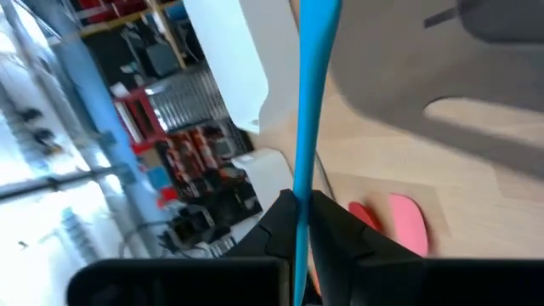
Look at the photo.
Question: Am I right that the point at <316, 59> is closer to the camera than the point at <22, 53>, or not?
Answer: yes

Question: Distance from camera: which is greater, the point at <44, 36> or the point at <325, 138>?
Answer: the point at <44, 36>

Question: What's the depth of the point at <369, 249> in this frame?
Answer: 6 cm

Question: Give me the range from the camera to the point at <400, 46>.
Answer: 19 cm

Question: Work out how far the point at <14, 275> is from the point at <325, 138>.
Answer: 372 cm

Question: I want to know how far the point at <14, 275> is from the camera.
Answer: 271 cm

Question: I'd like to know the distance between the point at <22, 53> and the point at <316, 59>.
Answer: 520 cm

Question: dist the point at <369, 249> to the point at <44, 36>?
Answer: 551 cm

